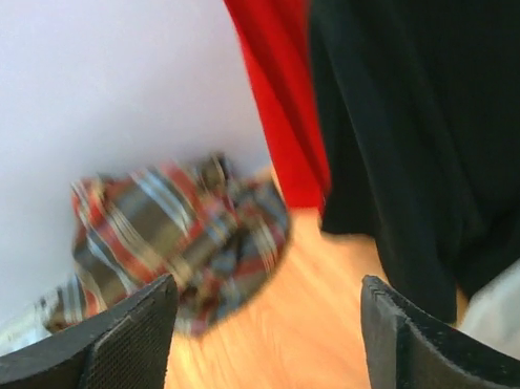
Operator: Picture-wise, does getting the red garment seen at (265,2) to the plaid cloth seen at (188,222) require moving it down or up?
Robot: down
Operator: Seen from the camera, does the red garment seen at (265,2) appear farther or closer than the plaid cloth seen at (188,222)?
Robot: closer
Operator: Is the plaid cloth seen at (188,222) to the left or right of the gripper in the image?
Robot: left
Operator: to avoid bumping into the red garment seen at (265,2), should the gripper go left or right?
Robot: right
